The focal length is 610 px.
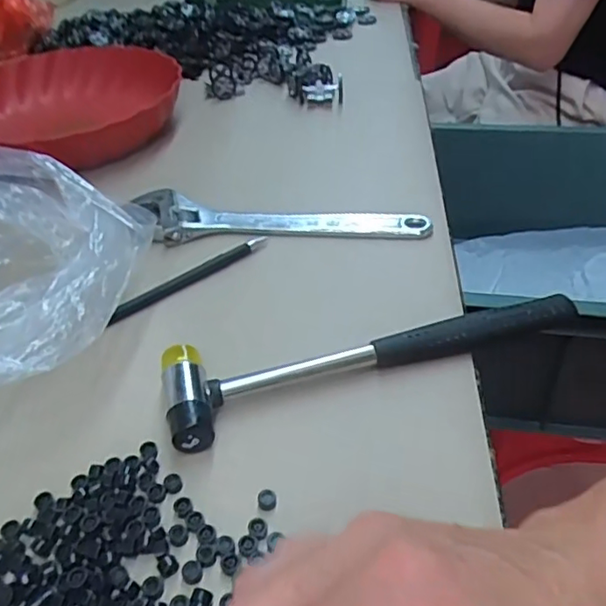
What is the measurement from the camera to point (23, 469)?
1.046 ft

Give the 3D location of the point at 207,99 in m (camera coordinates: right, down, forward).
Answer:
(-0.108, -0.230, 0.683)

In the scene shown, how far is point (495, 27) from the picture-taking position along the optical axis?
83.6cm

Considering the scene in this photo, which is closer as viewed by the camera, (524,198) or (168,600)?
(168,600)

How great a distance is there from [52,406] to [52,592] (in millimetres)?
122

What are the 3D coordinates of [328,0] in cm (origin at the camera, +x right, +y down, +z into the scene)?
(3.8, -44.3, 88.5)

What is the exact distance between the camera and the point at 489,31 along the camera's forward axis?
83.4 centimetres

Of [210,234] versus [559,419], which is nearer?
[210,234]

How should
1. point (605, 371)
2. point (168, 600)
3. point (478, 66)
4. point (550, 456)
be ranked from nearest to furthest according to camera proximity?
point (168, 600)
point (605, 371)
point (550, 456)
point (478, 66)

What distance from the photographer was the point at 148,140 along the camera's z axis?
59.1cm

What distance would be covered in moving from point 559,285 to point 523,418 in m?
0.266

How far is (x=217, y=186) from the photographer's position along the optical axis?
77.5cm

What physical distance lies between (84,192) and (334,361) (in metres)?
0.208

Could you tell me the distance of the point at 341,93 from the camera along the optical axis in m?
0.654

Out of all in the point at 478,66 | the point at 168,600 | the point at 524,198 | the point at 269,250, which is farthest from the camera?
the point at 478,66

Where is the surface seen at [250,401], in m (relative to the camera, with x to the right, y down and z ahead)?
(-0.029, 0.055, 0.335)

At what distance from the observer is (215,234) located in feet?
1.549

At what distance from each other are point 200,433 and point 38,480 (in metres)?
0.087

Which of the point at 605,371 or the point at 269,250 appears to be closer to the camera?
the point at 269,250

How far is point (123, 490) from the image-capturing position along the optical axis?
0.300m

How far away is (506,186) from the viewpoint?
779 millimetres

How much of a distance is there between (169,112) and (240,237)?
0.189 meters

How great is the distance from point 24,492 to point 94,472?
0.035m
